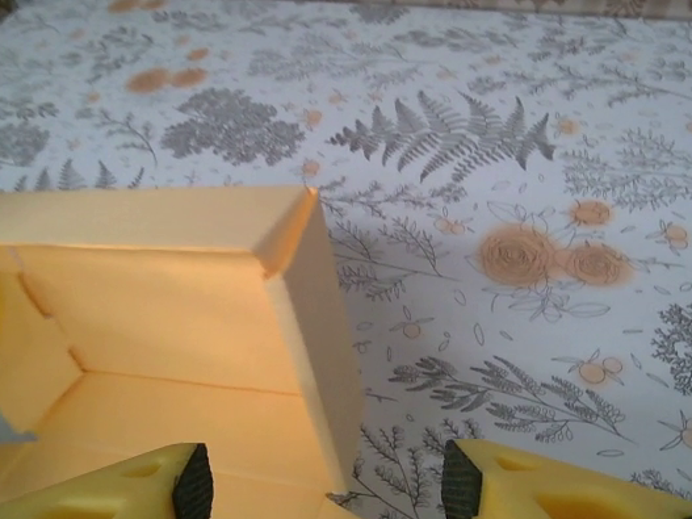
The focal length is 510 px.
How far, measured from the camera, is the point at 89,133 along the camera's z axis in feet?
1.407

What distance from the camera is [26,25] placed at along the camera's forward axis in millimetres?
580

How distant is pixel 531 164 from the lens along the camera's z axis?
0.345m

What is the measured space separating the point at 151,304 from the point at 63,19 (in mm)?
546

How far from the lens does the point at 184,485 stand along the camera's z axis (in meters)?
0.076

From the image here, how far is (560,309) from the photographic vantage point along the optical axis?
277mm

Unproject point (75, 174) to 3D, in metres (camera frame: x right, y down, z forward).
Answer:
(-0.216, -0.068, 0.398)

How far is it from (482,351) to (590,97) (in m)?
0.226

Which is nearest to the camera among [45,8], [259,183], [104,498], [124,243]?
[104,498]

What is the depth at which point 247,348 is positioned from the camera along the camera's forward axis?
0.201 m

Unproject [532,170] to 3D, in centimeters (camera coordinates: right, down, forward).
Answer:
(12.2, -5.8, 34.2)

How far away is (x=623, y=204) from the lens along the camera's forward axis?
1.036ft

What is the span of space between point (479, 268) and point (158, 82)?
13.58 inches

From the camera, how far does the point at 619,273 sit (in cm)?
28.6

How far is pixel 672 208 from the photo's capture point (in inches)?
12.18

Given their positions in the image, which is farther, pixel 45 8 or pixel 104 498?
pixel 45 8

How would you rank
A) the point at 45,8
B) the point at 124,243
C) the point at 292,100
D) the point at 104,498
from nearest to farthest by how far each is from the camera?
the point at 104,498 < the point at 124,243 < the point at 292,100 < the point at 45,8

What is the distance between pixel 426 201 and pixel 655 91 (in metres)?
0.193

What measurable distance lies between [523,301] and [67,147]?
14.85 inches

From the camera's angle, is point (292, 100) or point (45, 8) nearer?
point (292, 100)

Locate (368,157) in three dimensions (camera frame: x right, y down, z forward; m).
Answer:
(0.015, -0.073, 0.368)

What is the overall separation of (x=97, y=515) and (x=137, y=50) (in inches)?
21.04

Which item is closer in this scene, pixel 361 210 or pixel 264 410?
pixel 264 410
